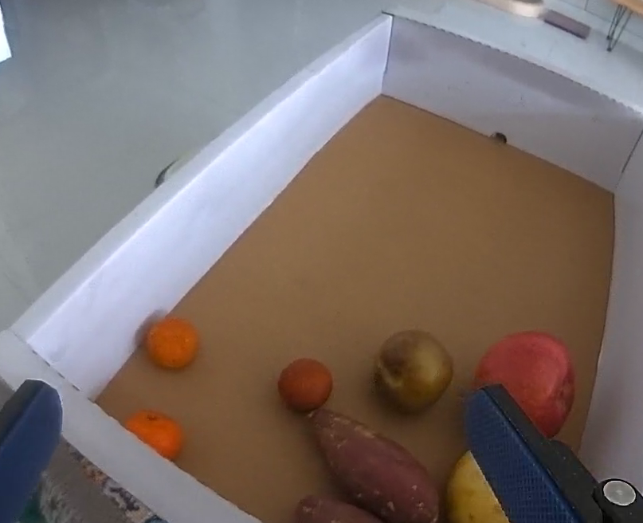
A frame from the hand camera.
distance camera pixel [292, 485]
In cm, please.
25.4cm
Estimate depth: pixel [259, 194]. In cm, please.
36.5cm
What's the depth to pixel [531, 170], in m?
0.460m
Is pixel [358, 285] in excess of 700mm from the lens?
Nope
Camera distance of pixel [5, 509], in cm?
6.4cm
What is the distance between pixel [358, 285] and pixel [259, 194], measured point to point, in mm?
100mm
